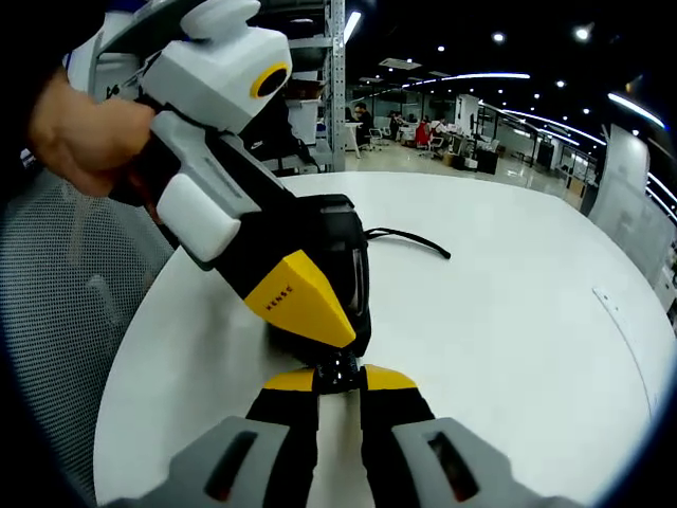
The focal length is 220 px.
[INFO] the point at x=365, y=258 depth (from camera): 116 mm.
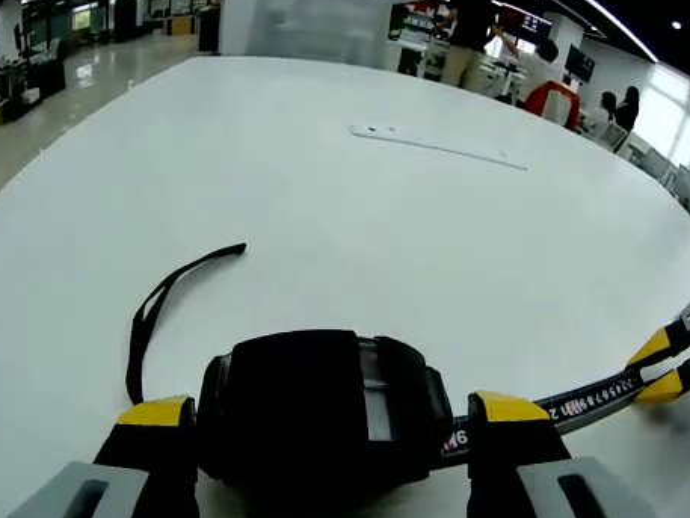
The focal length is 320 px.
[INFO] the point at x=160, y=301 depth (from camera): 173 mm.
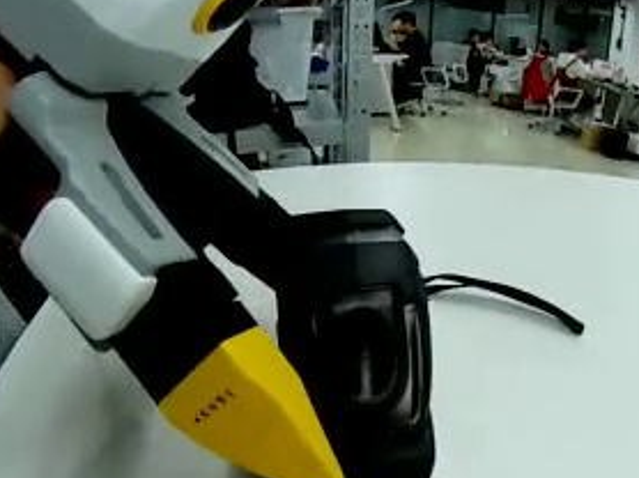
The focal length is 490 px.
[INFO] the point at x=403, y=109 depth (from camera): 4838 mm.
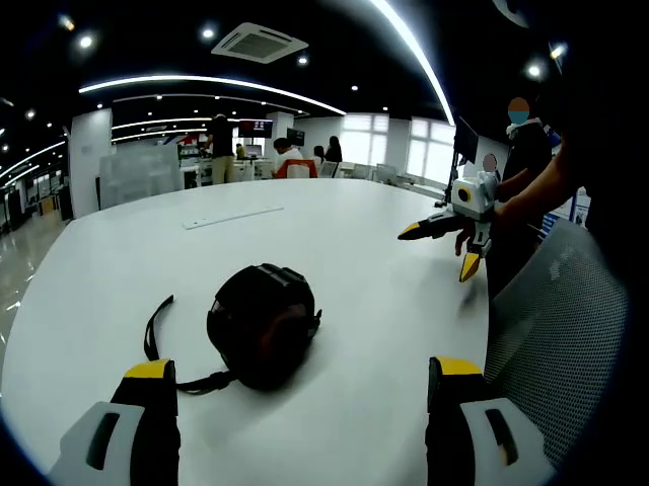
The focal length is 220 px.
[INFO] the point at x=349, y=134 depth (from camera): 5645 mm.
